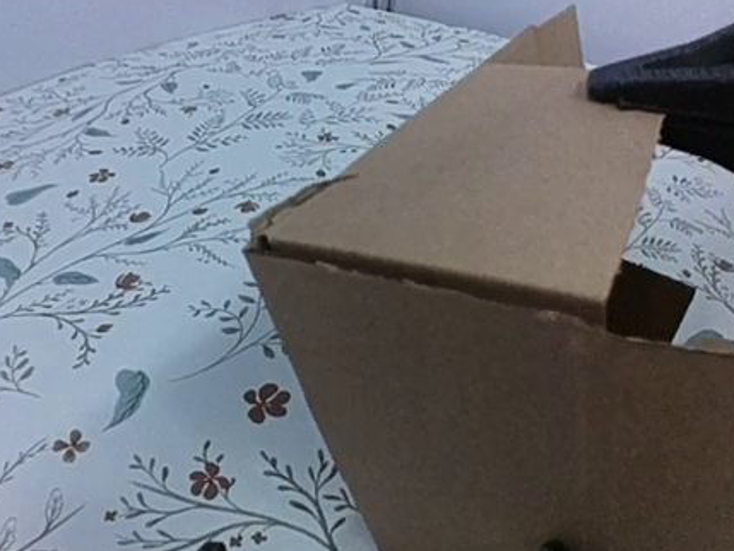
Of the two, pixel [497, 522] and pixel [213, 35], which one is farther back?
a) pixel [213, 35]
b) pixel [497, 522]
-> a
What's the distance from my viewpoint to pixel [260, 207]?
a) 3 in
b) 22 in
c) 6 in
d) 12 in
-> d
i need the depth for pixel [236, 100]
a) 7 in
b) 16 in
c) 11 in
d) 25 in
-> b
